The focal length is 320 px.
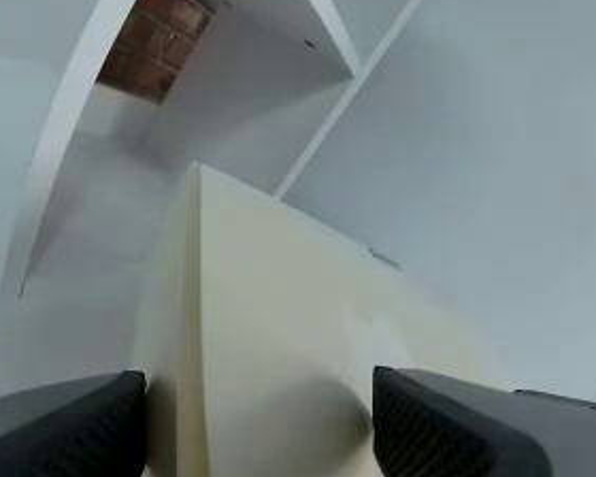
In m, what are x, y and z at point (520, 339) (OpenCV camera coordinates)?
(0.456, 0.210, 0.593)

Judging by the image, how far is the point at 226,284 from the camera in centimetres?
9.7

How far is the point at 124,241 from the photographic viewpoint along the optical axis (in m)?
0.253

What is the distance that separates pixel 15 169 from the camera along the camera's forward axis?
11.6 cm

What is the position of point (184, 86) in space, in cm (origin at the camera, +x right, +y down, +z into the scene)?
(-15.4, -21.0, 39.3)

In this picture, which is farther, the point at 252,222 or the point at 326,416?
the point at 252,222

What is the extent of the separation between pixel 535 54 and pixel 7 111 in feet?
2.577

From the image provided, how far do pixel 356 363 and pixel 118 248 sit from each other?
0.712 feet

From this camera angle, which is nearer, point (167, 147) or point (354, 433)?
point (354, 433)

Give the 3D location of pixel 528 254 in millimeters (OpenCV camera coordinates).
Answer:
(450, 37, 570)

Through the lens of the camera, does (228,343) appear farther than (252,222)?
No

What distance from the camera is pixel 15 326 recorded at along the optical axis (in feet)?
0.473

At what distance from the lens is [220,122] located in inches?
14.91

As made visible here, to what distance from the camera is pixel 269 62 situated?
34.5cm

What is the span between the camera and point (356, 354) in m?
0.112

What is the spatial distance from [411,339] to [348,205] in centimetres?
56.8

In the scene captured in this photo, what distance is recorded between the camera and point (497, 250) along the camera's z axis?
0.592 metres

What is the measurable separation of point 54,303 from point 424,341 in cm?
21.4

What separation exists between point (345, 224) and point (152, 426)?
639 millimetres

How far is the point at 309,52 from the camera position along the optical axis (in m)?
0.323

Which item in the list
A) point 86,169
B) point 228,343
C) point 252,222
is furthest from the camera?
point 86,169

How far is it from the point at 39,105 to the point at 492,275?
715 mm

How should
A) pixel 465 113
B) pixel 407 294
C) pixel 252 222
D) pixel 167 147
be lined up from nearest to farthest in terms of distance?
pixel 252 222, pixel 407 294, pixel 167 147, pixel 465 113
